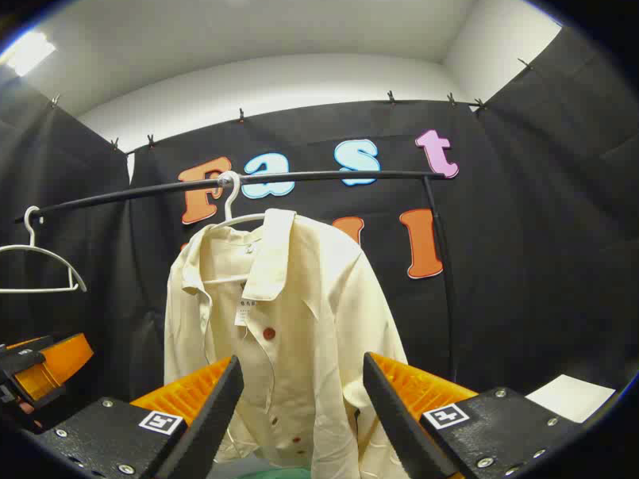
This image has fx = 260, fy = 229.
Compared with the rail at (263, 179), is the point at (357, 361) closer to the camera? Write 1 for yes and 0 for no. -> 1
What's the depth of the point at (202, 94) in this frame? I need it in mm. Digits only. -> 1486
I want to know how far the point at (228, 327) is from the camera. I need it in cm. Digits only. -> 39.8
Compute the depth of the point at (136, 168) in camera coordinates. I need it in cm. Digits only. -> 103.6
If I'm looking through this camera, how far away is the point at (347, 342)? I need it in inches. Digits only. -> 10.4
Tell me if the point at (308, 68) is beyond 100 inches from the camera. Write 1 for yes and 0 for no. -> 0
